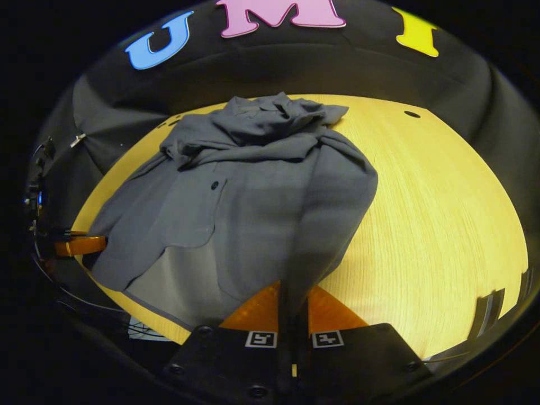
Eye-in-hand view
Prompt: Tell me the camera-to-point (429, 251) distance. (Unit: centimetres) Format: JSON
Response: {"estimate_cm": 13.1}

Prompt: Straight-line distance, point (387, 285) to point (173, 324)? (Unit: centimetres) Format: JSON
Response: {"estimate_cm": 22.3}

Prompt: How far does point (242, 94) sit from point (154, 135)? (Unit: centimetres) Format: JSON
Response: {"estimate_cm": 37.6}

